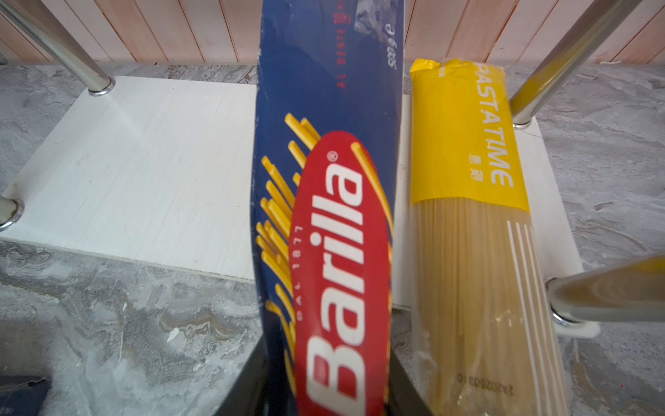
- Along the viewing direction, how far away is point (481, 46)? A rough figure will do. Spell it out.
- Fourteen inches.
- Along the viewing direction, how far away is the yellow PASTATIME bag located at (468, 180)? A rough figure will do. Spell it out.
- Seven inches.
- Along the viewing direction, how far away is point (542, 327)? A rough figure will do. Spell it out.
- Five inches.
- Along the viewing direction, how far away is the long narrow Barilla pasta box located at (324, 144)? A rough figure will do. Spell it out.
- Three inches.
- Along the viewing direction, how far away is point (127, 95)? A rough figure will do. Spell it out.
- Eleven inches.
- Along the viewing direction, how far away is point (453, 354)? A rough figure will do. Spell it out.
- Five inches.
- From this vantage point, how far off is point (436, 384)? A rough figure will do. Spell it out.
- Five inches.
